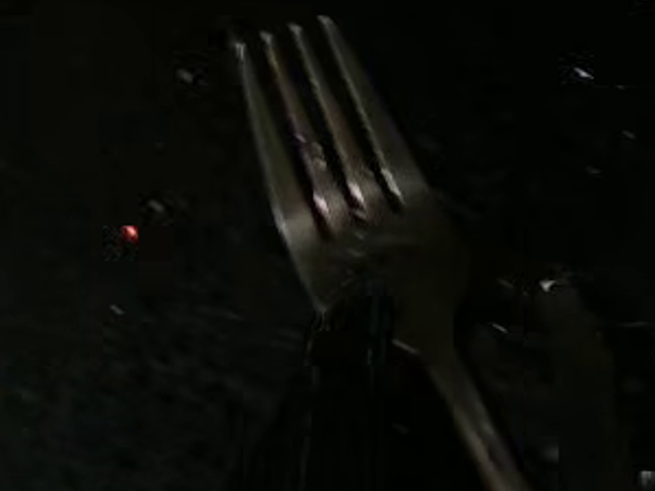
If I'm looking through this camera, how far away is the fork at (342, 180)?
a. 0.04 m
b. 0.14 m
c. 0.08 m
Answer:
b
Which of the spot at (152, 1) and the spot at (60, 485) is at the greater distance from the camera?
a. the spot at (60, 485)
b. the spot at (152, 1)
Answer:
b
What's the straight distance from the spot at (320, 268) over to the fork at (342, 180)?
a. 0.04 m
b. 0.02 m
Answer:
b
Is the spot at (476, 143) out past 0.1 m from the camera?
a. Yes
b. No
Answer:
a
